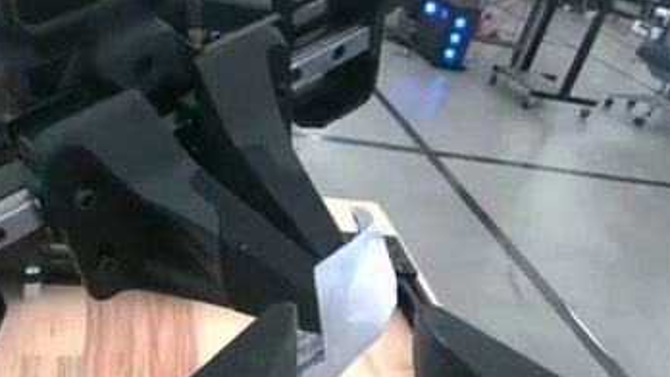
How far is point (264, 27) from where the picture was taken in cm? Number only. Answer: 16.7
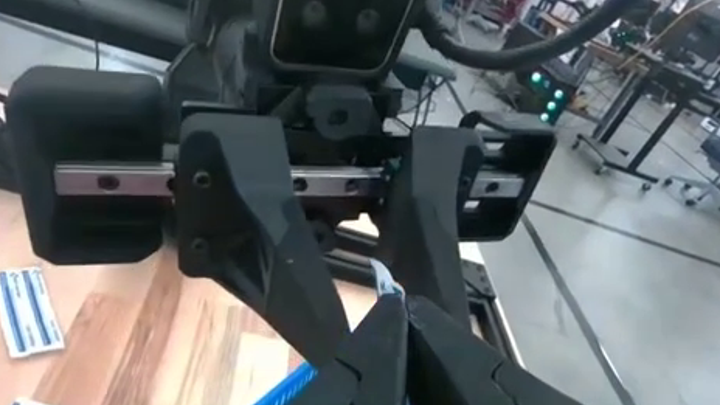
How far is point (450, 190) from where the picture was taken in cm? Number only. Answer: 16.2
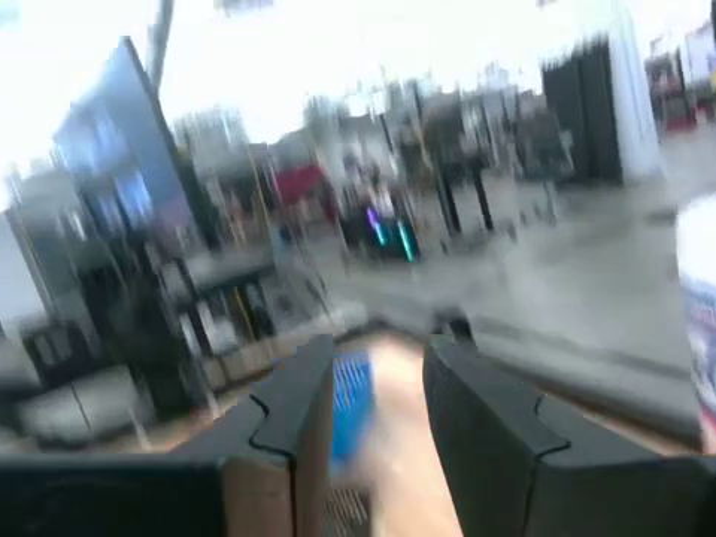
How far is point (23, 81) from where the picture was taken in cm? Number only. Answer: 320.8
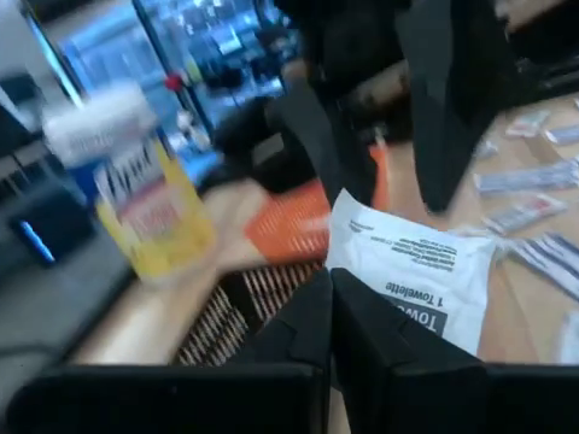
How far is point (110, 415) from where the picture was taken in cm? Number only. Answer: 3.6
